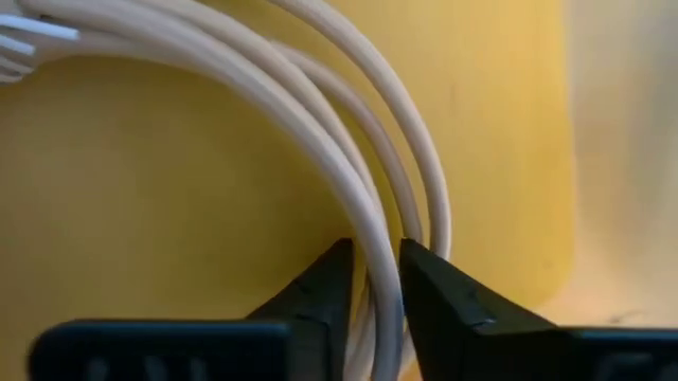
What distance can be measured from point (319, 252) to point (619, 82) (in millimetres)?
142

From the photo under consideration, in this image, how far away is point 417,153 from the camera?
0.094 m

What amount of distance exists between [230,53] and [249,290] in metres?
0.062

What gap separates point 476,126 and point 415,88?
0.088ft

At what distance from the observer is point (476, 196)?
0.122 metres

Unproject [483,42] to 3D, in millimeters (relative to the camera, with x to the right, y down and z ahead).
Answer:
(46, -50, 112)

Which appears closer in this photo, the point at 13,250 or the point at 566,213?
the point at 13,250

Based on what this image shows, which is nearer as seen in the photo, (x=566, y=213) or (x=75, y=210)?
(x=75, y=210)

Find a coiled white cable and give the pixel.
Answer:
(320, 120)

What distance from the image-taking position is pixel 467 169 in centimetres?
11.8

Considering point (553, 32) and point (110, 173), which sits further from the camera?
point (553, 32)

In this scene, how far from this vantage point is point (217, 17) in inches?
2.75

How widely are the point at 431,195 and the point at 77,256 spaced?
9.1 centimetres

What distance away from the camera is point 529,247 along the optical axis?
0.135 metres

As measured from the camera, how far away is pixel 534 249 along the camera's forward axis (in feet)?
0.448

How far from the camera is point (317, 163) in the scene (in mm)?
77

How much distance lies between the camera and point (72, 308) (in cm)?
8.2

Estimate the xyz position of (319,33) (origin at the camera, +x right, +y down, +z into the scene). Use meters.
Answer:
(-0.006, -0.042, 0.088)
